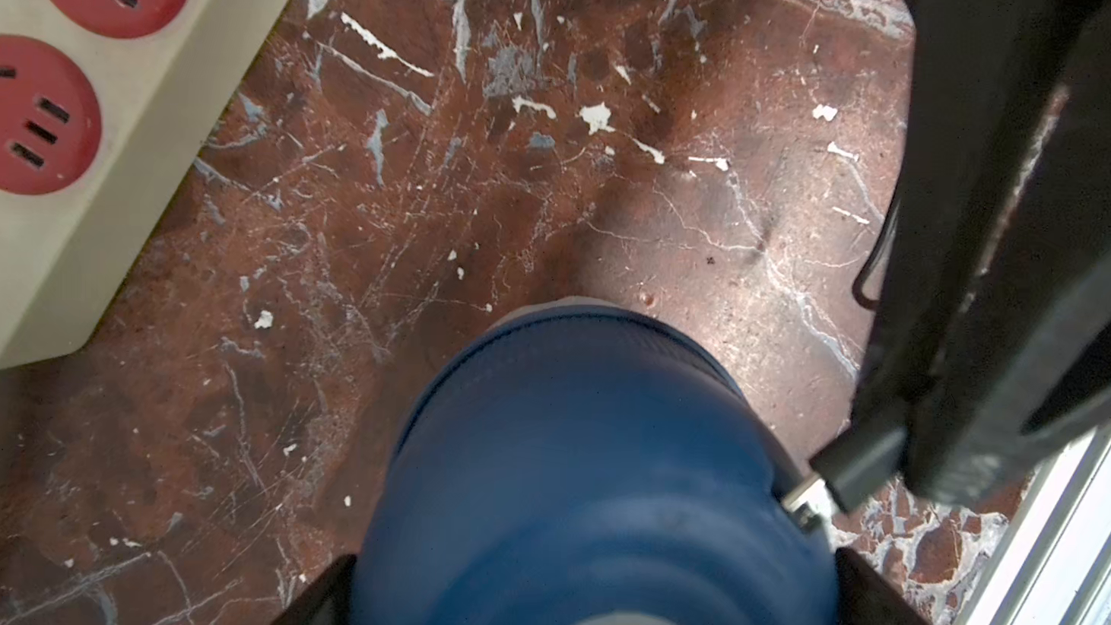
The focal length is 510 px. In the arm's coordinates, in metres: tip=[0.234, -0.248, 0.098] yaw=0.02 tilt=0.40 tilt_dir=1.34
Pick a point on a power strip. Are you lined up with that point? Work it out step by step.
Power strip: pixel (1, 249)
Going straight down, the gripper lands at: (588, 579)
Error right in the image ≈ -0.147 m
Error up in the image ≈ 0.059 m
Image right, in the arm's axes = (cos(yaw), sin(yaw)) = (cos(0.02), sin(0.02)) = (1.000, 0.020)
Image up, in the arm's axes = (-sin(yaw), cos(yaw)) = (-0.020, 1.000)
Move = error right · image right + error up · image up = -0.147 · (1.000, 0.020) + 0.059 · (-0.020, 1.000) = (-0.148, 0.056) m
New position = tip + move = (0.234, -0.248) + (-0.148, 0.056) = (0.086, -0.192) m
Length of the move = √((-0.148)² + 0.056²) = 0.158 m
Lined up (within 0.02 m)? 0.158 ≥ 0.02, so no
